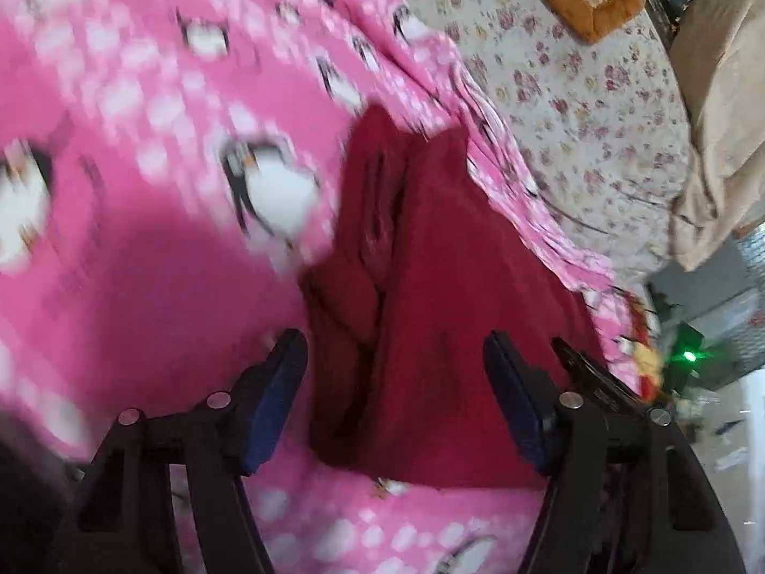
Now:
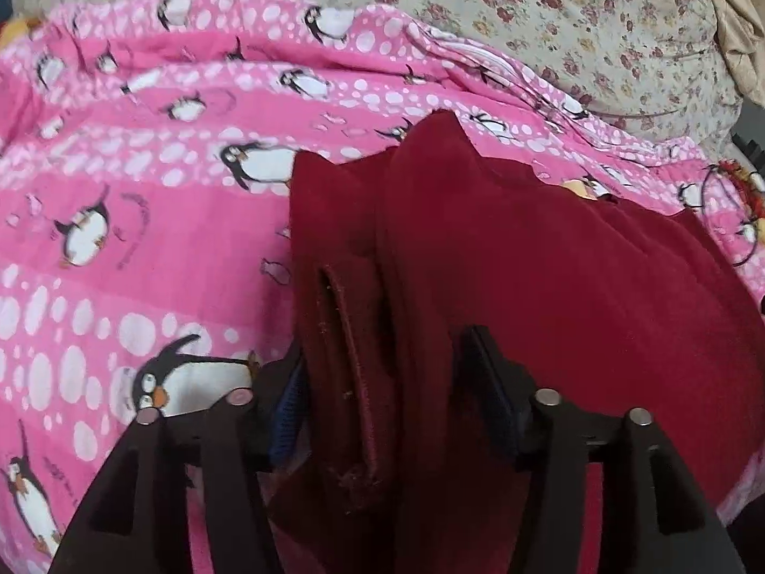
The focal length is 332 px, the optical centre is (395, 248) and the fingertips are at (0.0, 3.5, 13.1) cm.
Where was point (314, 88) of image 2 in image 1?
[371, 62]
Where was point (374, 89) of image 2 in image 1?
[406, 89]
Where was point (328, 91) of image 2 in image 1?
[378, 70]
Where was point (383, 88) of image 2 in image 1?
[411, 92]
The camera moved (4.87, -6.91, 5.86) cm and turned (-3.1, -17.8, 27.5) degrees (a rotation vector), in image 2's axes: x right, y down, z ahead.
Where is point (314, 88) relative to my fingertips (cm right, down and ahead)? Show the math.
Match in image 1: (371, 62)
Lens distortion: too large to triangulate
Estimated depth ≈ 27.5 cm
Right of the camera ≈ -7.5 cm
Down from the camera ≈ -14.9 cm
Offset = (right, down, depth) - fingertips = (-7.5, -14.9, 27.5) - (0.0, 3.5, 13.1) = (-7.5, -18.4, 14.4) cm
Between the fingers? no
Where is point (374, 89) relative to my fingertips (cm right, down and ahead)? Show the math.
Match in image 1: (406, 89)
Lens distortion: too large to triangulate
Estimated depth ≈ 30.6 cm
Right of the camera ≈ -2.1 cm
Down from the camera ≈ -16.0 cm
Offset = (right, down, depth) - fingertips = (-2.1, -16.0, 30.6) - (0.0, 3.5, 13.1) = (-2.1, -19.5, 17.5) cm
Between the fingers? no
